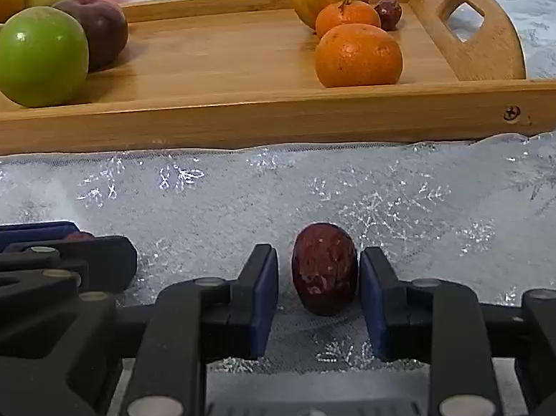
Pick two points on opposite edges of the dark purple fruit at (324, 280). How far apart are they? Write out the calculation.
Actual size ≈ 2.6 cm
Edge pixels: (324, 223), (324, 315)
Apparent size = 315 - 223 = 92 px
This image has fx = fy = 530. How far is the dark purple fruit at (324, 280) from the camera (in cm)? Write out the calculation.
Depth = focal length * actual size / apparent size = 530 * 2.6 / 92 = 15.0 cm
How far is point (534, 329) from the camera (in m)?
0.08
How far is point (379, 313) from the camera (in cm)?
10.1
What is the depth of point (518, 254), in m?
0.17
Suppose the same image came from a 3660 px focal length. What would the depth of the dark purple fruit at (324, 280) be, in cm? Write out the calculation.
Depth = focal length * actual size / apparent size = 3660 * 2.6 / 92 = 103.4 cm
